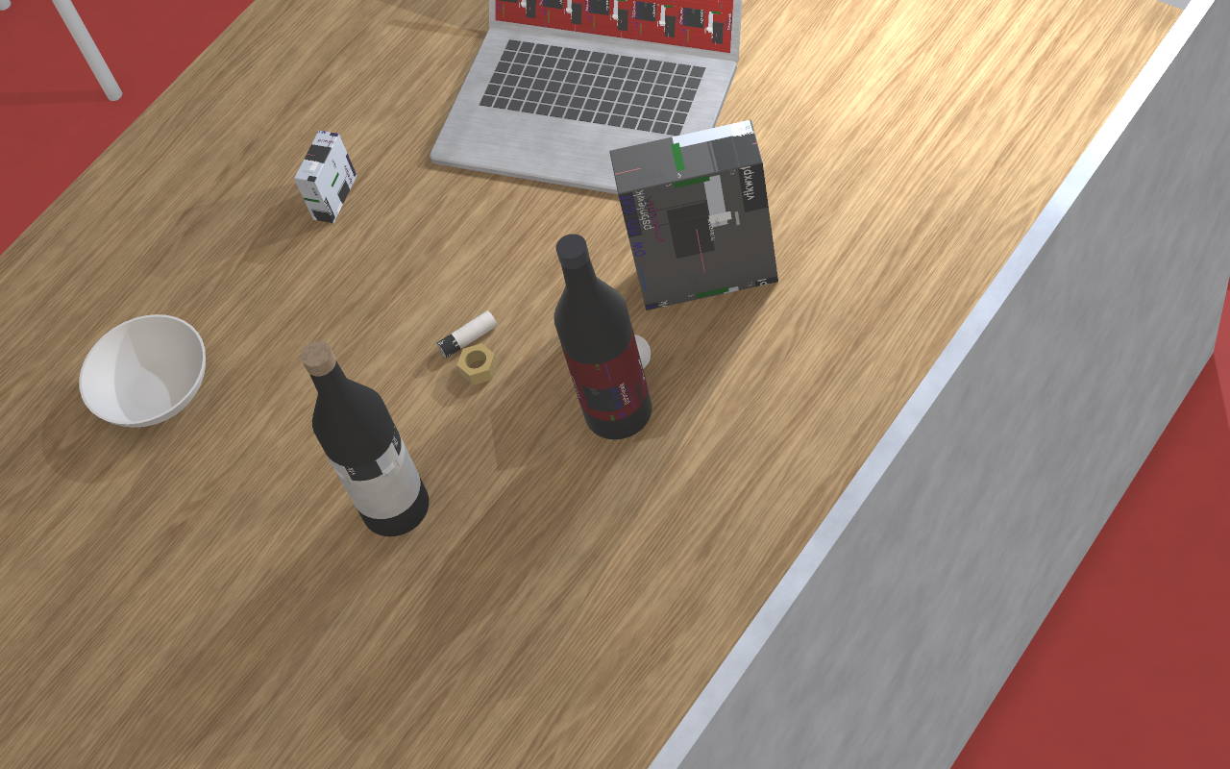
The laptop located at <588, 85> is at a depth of 227cm.
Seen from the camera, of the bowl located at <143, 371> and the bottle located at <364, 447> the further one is the bowl.
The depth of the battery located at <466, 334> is 208cm.
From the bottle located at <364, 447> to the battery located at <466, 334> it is 29cm.
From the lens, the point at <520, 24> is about 233cm away.
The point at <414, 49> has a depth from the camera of 236cm.
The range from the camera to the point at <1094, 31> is 221cm.
